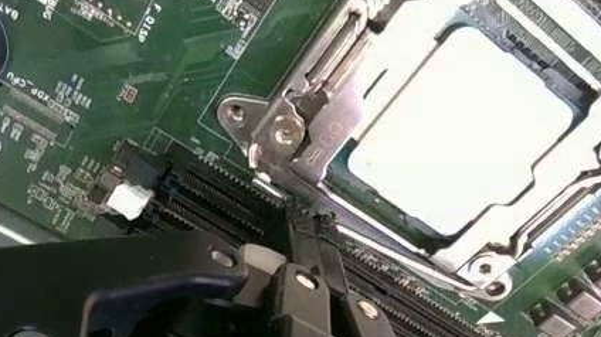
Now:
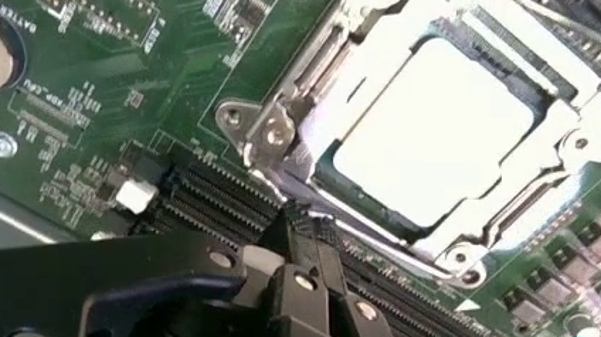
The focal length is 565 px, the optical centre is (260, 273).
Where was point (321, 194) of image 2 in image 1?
[333, 199]
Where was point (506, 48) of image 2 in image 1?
[545, 37]
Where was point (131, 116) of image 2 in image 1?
[124, 113]
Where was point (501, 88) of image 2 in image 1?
[536, 83]
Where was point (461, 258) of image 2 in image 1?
[486, 269]
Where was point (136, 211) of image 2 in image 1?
[130, 217]
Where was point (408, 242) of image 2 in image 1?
[429, 252]
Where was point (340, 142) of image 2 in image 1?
[356, 142]
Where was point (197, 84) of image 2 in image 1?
[197, 77]
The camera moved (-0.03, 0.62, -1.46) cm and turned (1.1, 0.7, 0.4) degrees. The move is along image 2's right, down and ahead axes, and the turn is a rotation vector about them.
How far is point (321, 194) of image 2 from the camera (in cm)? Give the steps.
Same point in image 1: (333, 199)
Lens distortion: small
Without the rotation = (333, 199) rotated by (-1.1, -0.7, -0.4) degrees = (325, 210)
Parallax in y = 210 − 194 = 16 px
Pixels from centre = 210 − 273 = -63 px
Depth = (focal length × move down − pixels from centre × move ahead) ÷ parallax = (565 × 0.62 − (-63) × (-1.46)) ÷ 16 = (350.3 − 91.98) ÷ 16 = 258.32 ÷ 16 = 16.1 cm
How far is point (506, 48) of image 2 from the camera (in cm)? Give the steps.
Same point in image 1: (545, 37)
Lens distortion: small
Without the rotation = (545, 37) rotated by (-1.1, -0.7, -0.4) degrees = (533, 49)
Parallax in x = 533 − 506 = 27 px
Pixels from centre = 533 − 260 = 273 px
Depth = (focal length × move right − pixels from centre × move ahead) ÷ parallax = (565 × (-0.03) − 273 × (-1.46)) ÷ 27 = (-16.95 − (-398.58)) ÷ 27 = 381.63 ÷ 27 = 14.1 cm
